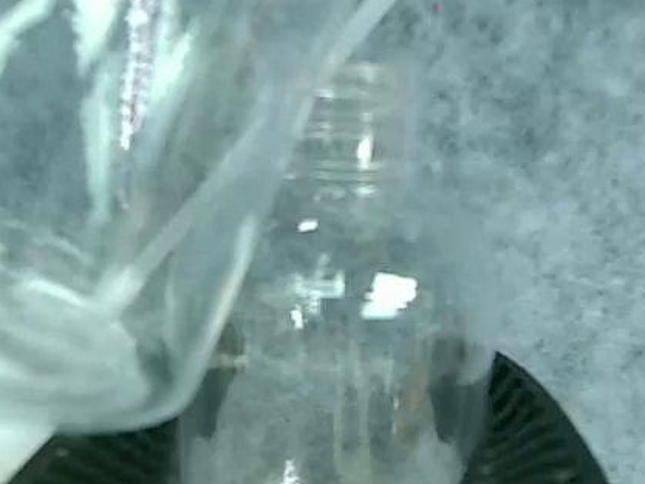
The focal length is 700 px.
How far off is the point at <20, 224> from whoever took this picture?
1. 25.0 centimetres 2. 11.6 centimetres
2.
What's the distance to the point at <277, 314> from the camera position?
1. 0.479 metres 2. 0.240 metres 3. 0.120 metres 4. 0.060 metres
3.
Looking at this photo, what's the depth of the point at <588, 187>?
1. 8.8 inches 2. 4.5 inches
2.
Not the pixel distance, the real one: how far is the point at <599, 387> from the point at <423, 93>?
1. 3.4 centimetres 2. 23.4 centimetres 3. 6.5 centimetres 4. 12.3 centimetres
3.
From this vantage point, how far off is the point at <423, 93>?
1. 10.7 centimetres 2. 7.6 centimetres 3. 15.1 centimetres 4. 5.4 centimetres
1.
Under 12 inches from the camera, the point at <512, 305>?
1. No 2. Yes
2.
